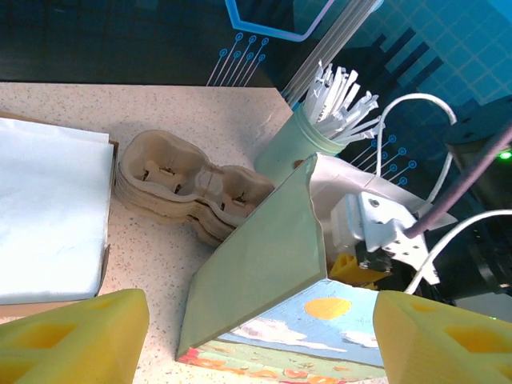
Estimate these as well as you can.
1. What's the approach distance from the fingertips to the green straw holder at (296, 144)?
43.4 cm.
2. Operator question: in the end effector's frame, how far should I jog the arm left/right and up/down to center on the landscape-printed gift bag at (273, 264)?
You'd move 0.9 cm to the right and 7.7 cm down.
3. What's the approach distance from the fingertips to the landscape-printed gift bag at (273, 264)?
11.0 cm.
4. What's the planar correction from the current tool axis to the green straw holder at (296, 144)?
The alignment correction needed for the green straw holder at (296, 144) in the tool frame is 5.8 cm to the right and 9.4 cm down.
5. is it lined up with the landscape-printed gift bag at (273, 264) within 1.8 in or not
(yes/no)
no
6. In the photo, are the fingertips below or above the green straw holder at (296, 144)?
In the photo, the fingertips are below the green straw holder at (296, 144).
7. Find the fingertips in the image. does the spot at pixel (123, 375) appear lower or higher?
In the image, the spot at pixel (123, 375) appears lower than the fingertips.
